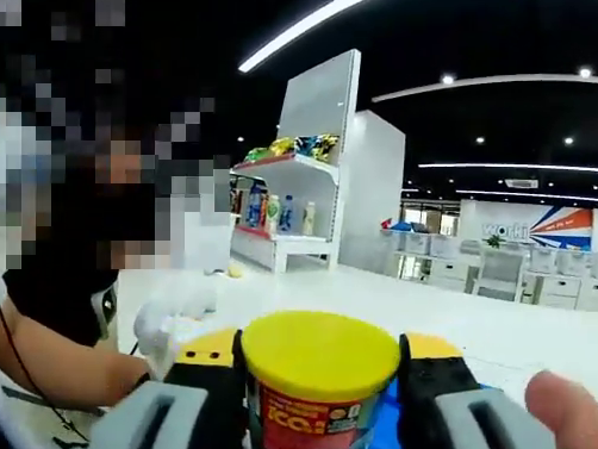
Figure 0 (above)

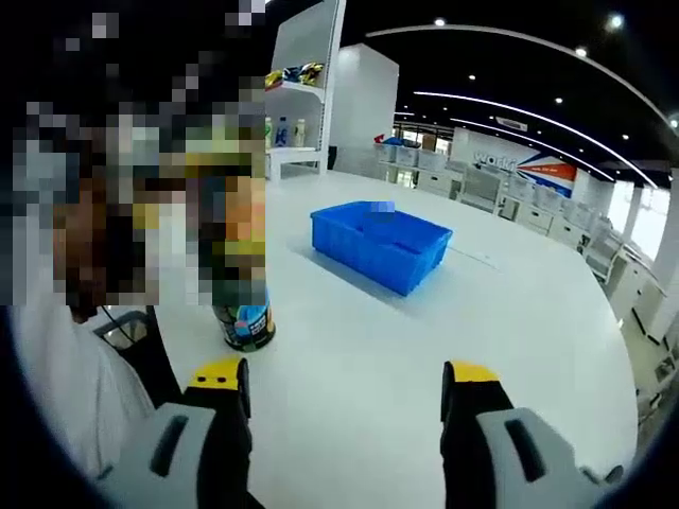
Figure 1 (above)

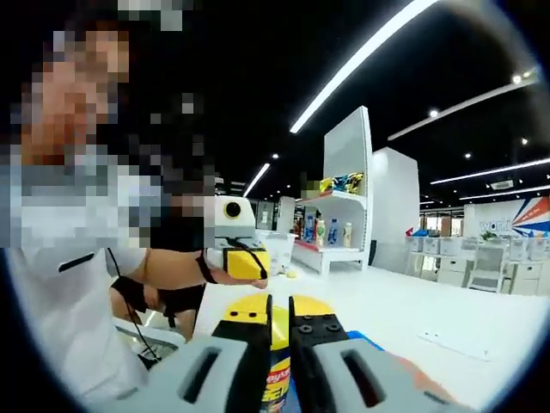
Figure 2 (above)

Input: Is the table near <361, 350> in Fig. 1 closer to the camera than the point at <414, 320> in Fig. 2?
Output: Yep.
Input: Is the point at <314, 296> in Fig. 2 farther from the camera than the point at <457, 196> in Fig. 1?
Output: Nope.
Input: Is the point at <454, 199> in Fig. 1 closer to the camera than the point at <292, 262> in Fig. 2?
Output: Nope.
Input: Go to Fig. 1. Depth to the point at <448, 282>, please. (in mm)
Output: 381
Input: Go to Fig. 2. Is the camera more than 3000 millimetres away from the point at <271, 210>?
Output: Yep.
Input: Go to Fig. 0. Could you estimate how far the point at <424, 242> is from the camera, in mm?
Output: 2461
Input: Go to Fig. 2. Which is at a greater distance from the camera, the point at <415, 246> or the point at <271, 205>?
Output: point at <271, 205>
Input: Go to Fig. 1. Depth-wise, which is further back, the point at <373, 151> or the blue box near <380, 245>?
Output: point at <373, 151>
